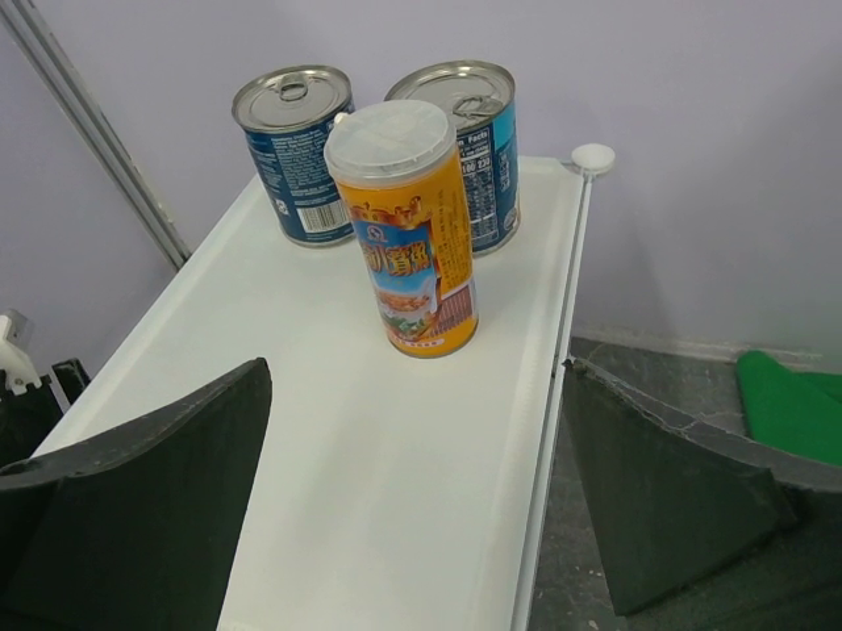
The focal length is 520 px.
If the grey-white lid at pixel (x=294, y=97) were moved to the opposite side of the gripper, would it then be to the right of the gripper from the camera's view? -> yes
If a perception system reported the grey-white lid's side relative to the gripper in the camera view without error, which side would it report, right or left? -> left
